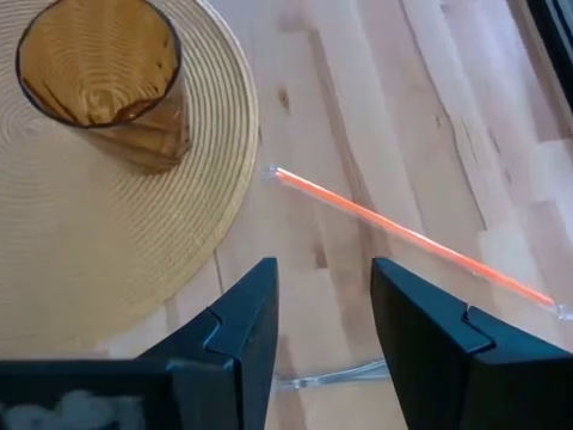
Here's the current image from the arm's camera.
<question>If a text caption were centered exactly between the orange straw and the cup, on which side of the caption would the orange straw be: right or left?</question>
<answer>right</answer>
<question>Approaching the orange straw to sweep it over to the cup: come at it from the left or right, in camera terms?</question>
<answer>right</answer>
<question>If paint floods the photo upward from the bottom, does the cup stay clear of it longer than the orange straw?</question>
<answer>yes</answer>
<question>Which side of the photo, bottom or top, should a crop start from so that the orange straw disappears before the cup?</question>
<answer>bottom</answer>
